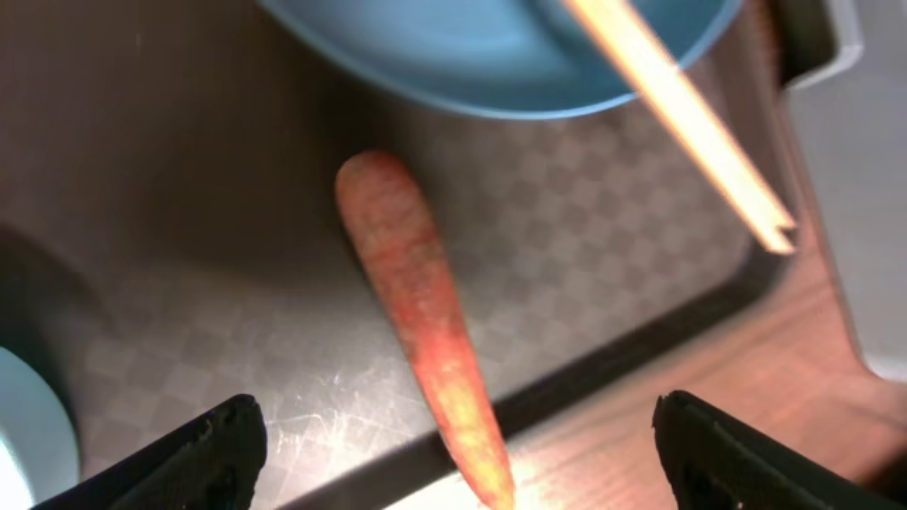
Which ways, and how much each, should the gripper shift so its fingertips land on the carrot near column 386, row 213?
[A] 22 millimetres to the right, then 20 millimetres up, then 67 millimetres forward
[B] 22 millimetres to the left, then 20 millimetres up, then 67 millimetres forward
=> [B]
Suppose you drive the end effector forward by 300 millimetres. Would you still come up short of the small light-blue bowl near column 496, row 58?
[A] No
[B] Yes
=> [A]
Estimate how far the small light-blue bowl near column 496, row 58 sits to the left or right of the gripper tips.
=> 16 millimetres to the right
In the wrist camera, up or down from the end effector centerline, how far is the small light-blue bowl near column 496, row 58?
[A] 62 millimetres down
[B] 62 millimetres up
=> [B]
